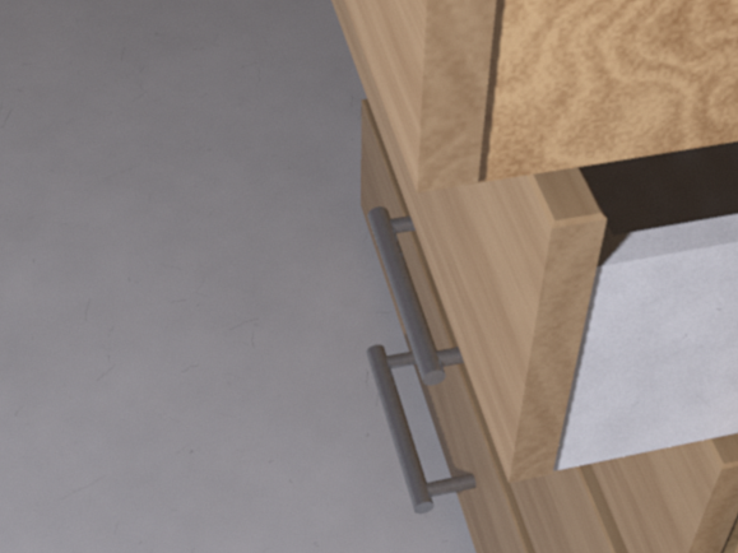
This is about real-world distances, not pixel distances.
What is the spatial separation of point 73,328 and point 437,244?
498 millimetres

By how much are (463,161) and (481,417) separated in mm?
408

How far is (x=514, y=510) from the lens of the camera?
0.593 meters

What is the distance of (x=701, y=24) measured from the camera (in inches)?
8.82

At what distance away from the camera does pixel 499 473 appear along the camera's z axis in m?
0.606

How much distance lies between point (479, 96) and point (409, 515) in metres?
0.523

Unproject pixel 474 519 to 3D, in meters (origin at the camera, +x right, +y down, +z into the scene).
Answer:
(0.057, 0.131, 0.674)

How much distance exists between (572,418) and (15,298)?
58.4cm

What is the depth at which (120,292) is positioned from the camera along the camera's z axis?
2.714 feet

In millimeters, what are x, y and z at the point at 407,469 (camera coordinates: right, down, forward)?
(20, 102, 659)

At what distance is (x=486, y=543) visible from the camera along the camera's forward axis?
656mm

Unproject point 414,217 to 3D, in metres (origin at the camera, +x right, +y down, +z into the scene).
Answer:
(0.014, -0.018, 0.382)

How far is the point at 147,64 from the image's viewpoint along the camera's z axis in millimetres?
986

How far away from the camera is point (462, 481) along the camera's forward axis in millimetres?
655

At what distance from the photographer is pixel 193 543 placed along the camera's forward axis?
0.703 metres

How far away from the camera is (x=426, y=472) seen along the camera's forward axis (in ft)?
2.413
